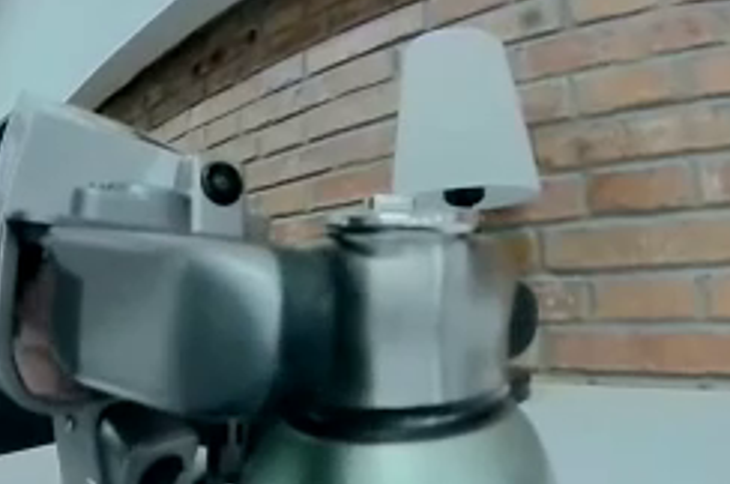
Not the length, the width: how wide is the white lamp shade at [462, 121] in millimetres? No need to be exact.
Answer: Probably around 123 mm.
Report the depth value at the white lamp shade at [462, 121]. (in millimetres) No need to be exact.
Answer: I'd say 415 mm.
